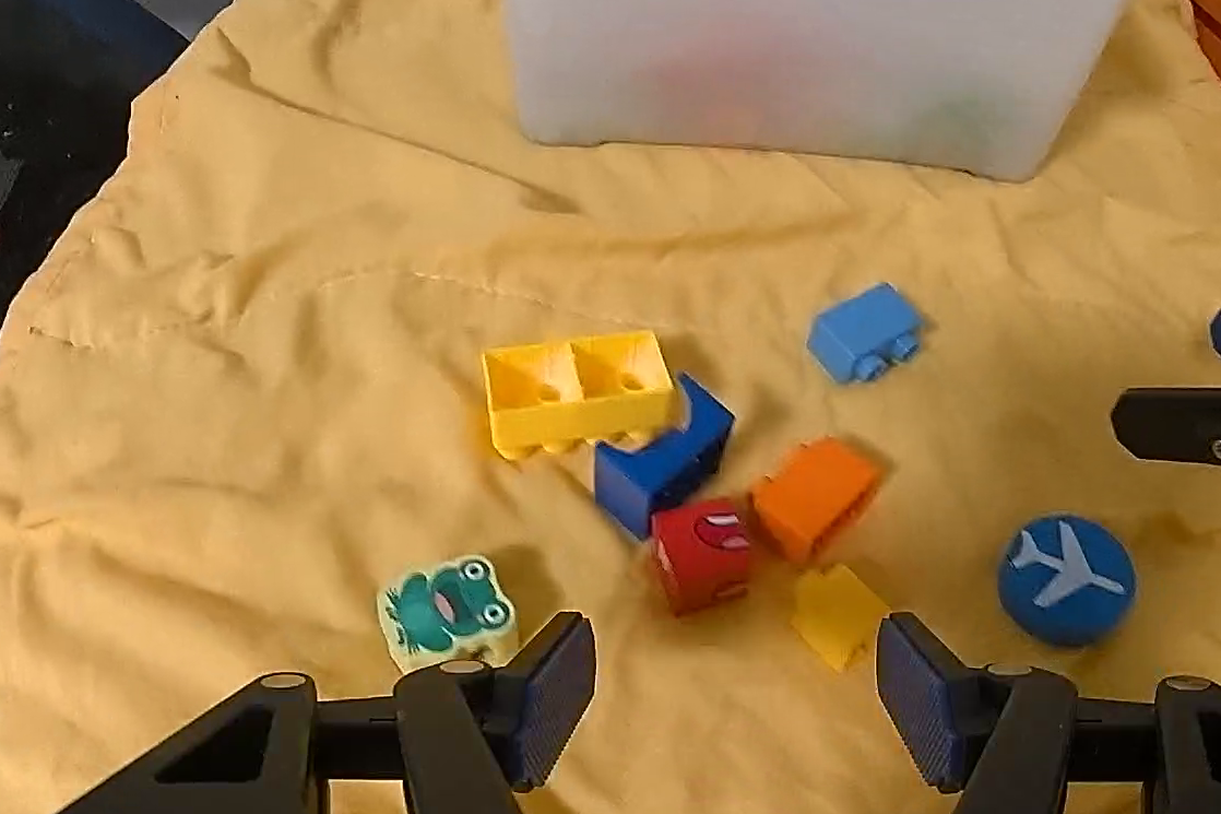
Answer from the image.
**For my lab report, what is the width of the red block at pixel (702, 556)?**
2 cm.

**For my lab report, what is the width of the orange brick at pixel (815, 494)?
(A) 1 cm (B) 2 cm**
B

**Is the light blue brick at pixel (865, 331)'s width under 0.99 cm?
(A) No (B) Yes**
A

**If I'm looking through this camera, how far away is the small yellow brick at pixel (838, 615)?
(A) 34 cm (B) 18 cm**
B

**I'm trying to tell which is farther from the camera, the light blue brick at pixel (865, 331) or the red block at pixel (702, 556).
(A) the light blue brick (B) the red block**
A

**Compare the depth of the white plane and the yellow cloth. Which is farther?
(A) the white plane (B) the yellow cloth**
B

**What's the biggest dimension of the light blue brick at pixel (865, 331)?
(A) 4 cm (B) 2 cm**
A

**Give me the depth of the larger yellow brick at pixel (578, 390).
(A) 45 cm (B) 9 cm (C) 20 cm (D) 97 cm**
C

